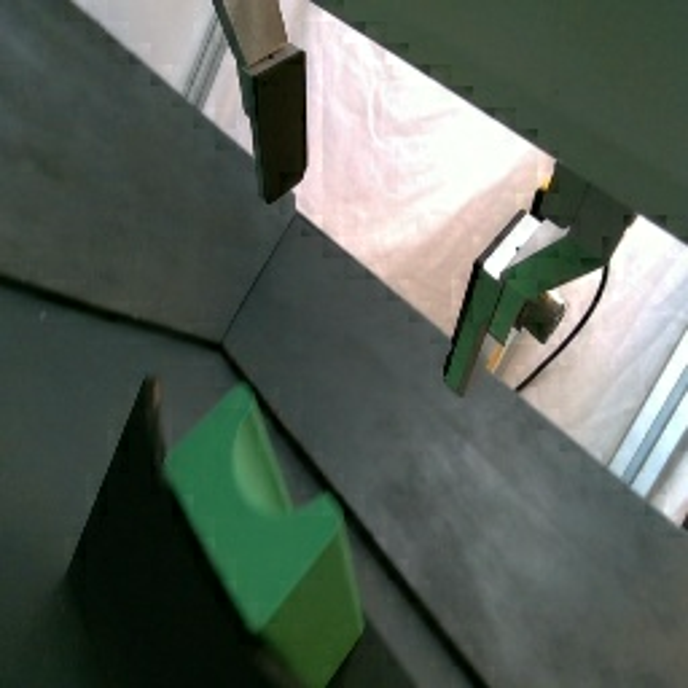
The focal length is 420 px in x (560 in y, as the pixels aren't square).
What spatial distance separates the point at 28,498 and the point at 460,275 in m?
0.50

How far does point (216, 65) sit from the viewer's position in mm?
896

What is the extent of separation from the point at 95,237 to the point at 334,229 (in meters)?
0.39

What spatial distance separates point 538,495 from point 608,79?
0.36 meters

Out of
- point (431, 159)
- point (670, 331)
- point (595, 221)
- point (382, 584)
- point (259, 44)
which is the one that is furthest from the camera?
point (431, 159)

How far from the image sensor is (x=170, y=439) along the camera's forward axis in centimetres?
29.4

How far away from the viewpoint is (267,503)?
0.18m

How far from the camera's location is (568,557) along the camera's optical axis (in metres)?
0.34

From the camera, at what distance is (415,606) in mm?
325

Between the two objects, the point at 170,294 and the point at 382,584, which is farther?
the point at 170,294

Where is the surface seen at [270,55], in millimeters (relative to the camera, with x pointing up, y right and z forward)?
(70, -21, 133)

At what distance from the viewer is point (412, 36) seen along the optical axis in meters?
0.08

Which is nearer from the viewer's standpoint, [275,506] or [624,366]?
[275,506]

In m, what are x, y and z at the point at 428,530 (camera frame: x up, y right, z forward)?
(-0.115, 0.077, 0.349)

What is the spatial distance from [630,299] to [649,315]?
0.89 inches

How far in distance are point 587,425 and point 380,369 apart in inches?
9.72

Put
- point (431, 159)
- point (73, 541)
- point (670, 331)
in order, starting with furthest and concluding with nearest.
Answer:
point (431, 159) > point (670, 331) > point (73, 541)

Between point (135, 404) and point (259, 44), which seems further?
point (135, 404)

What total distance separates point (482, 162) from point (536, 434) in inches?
12.70

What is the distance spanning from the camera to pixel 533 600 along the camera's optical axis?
0.32 m

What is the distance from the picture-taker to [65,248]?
338 millimetres

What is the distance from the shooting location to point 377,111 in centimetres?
69.8

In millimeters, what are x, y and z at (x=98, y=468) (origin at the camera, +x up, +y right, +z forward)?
(-51, -132, 231)
